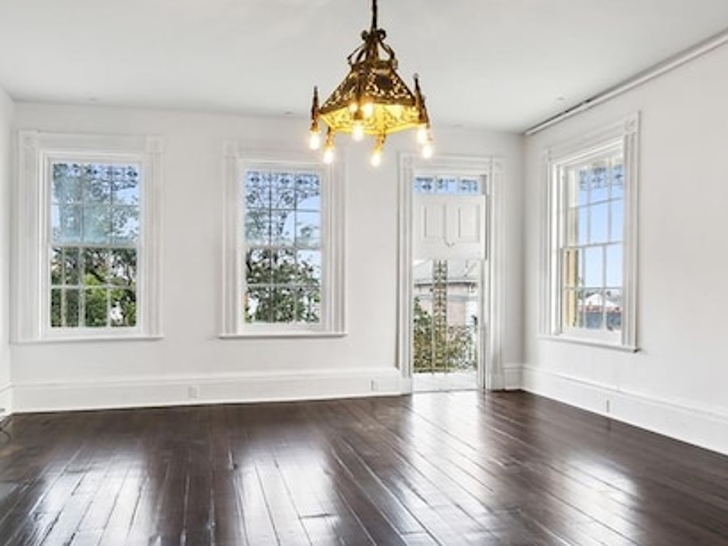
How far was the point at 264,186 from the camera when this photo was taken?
586cm

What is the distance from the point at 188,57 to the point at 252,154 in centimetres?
157

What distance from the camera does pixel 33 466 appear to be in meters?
3.44

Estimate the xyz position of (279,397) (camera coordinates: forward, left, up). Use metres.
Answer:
(5.70, 0.89, -1.28)

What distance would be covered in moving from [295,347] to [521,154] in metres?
3.43

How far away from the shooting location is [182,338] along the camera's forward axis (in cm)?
544

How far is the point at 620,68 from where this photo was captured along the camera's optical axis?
4793mm

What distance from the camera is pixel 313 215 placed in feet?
19.6

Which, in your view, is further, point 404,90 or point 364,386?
point 364,386

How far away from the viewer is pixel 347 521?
2764 millimetres

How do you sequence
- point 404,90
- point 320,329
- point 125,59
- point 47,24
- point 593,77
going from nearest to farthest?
point 404,90
point 47,24
point 125,59
point 593,77
point 320,329

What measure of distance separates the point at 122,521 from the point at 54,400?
9.70 ft

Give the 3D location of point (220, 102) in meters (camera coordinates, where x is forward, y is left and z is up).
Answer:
(5.25, 1.37, 1.61)

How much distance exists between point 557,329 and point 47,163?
5.44 meters

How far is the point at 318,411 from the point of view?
5.24m

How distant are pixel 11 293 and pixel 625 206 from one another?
5626 millimetres

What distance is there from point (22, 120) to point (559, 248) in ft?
18.1

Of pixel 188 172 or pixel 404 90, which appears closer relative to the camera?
pixel 404 90

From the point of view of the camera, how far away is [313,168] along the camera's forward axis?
598 centimetres

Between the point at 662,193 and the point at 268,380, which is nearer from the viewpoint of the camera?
the point at 662,193

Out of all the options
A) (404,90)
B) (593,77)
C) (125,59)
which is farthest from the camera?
(593,77)

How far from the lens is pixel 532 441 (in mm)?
4379

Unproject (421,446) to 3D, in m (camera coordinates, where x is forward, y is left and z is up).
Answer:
(4.16, -0.41, -1.28)
